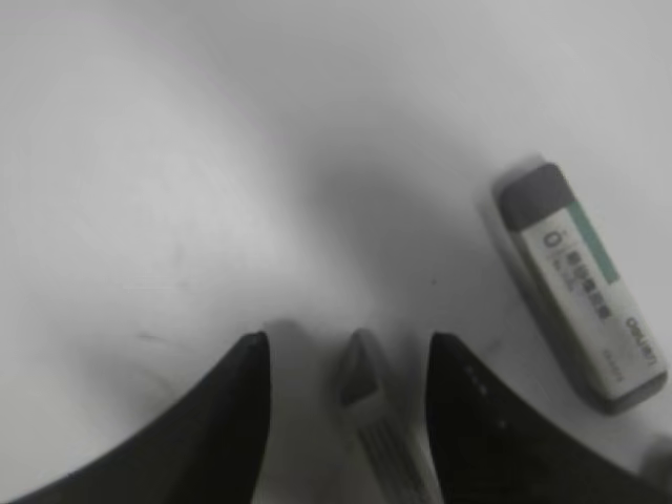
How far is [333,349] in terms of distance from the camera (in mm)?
131

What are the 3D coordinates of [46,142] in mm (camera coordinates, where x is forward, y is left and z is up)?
(125, 69, 22)

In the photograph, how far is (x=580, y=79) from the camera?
0.128 m

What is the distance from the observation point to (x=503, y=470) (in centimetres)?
7.1

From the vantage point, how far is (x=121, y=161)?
126 mm

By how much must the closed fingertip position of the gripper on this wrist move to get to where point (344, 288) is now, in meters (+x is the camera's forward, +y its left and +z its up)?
(0.009, 0.000, 0.018)

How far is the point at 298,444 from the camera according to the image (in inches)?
5.20

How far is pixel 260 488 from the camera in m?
0.132

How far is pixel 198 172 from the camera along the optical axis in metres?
0.126

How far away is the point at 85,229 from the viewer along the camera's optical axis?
0.415 feet

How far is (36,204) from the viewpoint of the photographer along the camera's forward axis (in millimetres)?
126

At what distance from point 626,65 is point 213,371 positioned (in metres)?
0.120

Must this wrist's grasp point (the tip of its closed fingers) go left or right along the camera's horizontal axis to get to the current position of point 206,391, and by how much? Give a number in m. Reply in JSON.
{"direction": "left", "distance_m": 0.025}

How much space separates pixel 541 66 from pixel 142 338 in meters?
0.119

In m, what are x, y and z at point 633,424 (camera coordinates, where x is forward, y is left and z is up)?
(0.135, -0.077, -0.050)

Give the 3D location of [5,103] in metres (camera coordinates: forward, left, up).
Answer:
(0.124, 0.079, 0.031)

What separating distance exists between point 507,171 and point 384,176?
0.031 meters

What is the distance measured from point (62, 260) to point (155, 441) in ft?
0.230

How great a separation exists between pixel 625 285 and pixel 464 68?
2.53 inches

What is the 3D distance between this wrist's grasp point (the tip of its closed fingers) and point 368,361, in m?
0.006

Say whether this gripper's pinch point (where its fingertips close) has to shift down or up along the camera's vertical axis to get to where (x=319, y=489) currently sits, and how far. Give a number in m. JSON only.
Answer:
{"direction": "down", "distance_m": 0.034}
